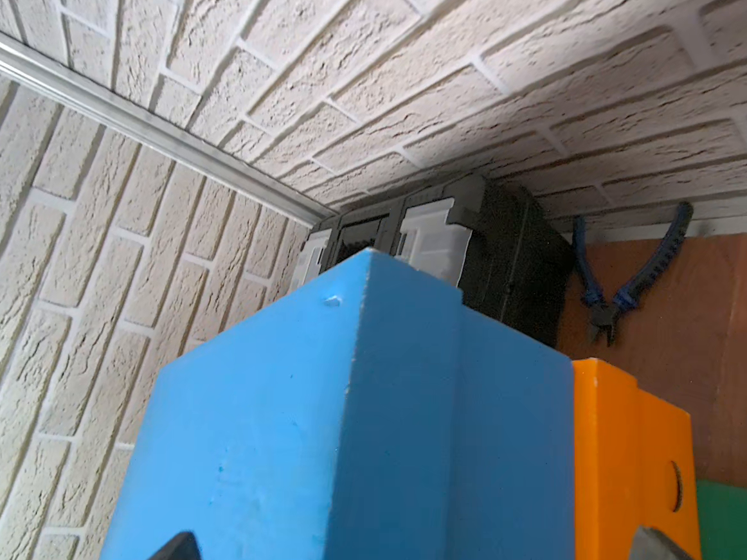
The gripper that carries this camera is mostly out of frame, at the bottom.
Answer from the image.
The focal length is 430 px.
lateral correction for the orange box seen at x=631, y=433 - right: 9.8 cm
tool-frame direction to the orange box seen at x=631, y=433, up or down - down
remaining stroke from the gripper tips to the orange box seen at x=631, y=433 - 9.8 cm
